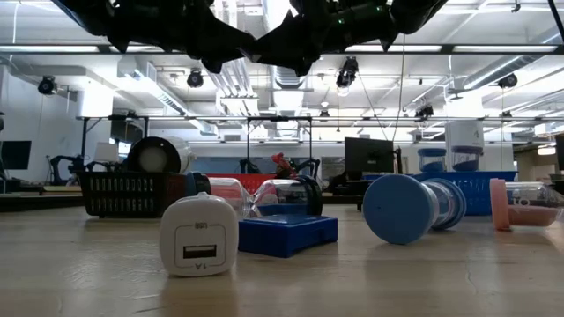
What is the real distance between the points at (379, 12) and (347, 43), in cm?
5.8
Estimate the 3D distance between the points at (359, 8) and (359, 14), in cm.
1.0
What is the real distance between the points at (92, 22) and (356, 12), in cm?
38.3
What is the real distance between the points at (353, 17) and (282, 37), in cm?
10.5
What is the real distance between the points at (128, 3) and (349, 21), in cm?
32.1
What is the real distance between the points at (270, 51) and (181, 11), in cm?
12.2
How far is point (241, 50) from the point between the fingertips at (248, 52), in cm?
2.1
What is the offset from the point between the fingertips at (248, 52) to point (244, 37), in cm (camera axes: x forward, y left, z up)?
-2.1, 0.4, 1.3
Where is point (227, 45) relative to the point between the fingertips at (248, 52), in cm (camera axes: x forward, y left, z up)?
-1.9, 2.8, 0.3
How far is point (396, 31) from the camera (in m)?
0.414
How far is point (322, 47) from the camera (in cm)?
40.6
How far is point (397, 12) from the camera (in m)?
0.417
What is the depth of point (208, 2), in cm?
45.1
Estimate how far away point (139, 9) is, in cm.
41.3
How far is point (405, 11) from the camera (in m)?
0.401
